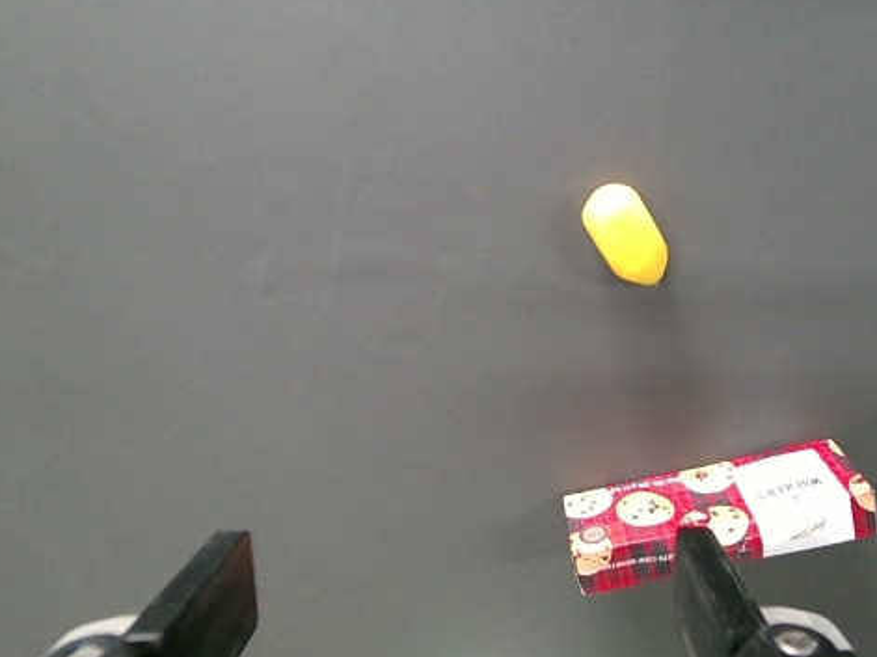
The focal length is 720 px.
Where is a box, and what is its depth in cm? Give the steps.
Location: (790, 499)
Opposite edges: (571, 544), (868, 483)
Span in pixels = sqrt((868 - 571)^2 + (544 - 483)^2) = 303 px
Actual span ≈ 25.3 cm
Distance from the camera = focal length * actual span / span in pixels = 720 * 25.3 / 303 = 60.1 cm
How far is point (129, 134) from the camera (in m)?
0.564
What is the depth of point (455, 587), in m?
0.656
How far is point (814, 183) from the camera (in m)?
0.572
